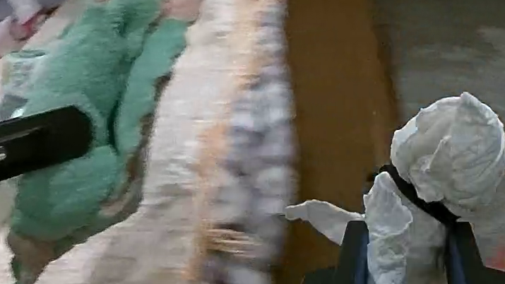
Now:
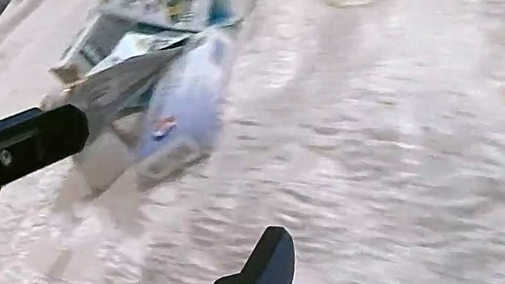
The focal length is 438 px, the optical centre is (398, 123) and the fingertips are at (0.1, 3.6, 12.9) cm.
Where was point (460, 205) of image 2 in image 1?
[158, 203]
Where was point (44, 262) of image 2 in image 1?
out of view
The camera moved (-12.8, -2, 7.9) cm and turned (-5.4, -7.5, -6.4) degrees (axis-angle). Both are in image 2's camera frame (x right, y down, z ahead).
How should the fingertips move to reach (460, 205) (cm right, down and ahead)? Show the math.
In image 1: (158, 203)
Lens distortion: too large to triangulate
Depth ~ 15.4 cm
Right of the camera = (x - centre x) * depth / focal length = (460 - 398) * 15.4 / 438 = 2.2 cm
Down from the camera = (y - centre y) * depth / focal length = (205 - 123) * 15.4 / 438 = 2.9 cm
From the fingertips = (right, down, depth) - fingertips = (2.2, 2.9, 15.4) - (0.1, 3.6, 12.9) = (2.1, -0.7, 2.5) cm
Between the fingers? no
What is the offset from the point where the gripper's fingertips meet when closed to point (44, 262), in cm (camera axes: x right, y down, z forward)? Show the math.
In image 1: out of view, so can't triangulate
Depth ~ 20.9 cm
Right of the camera ~ -23.6 cm
Down from the camera ~ 9.2 cm
From the fingertips = (right, down, depth) - fingertips = (-23.6, 9.2, 20.9) - (0.1, 3.6, 12.9) = (-23.7, 5.6, 8.0) cm
Between the fingers? no
